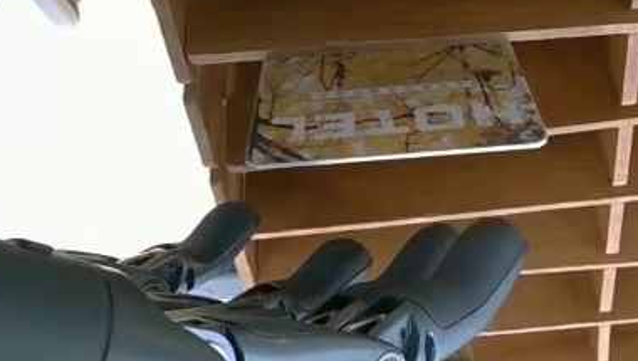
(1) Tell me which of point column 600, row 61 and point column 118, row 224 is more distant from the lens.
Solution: Point column 118, row 224.
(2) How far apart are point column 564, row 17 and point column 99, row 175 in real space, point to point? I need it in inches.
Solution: 11.1 in.
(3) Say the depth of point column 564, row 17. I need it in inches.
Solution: 5.7 in.
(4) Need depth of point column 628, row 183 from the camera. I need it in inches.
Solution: 6.9 in.
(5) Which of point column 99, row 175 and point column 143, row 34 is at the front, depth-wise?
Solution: Point column 143, row 34.
